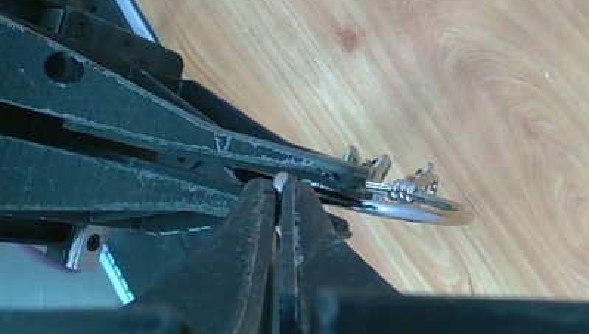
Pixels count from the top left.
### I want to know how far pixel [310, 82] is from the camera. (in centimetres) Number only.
43.0

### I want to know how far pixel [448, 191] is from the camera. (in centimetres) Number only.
39.9

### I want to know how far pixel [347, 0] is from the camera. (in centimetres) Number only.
42.2

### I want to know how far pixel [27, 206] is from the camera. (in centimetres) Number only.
14.9

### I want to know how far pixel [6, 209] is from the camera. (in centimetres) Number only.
14.7

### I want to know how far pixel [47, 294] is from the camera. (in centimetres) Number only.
49.7

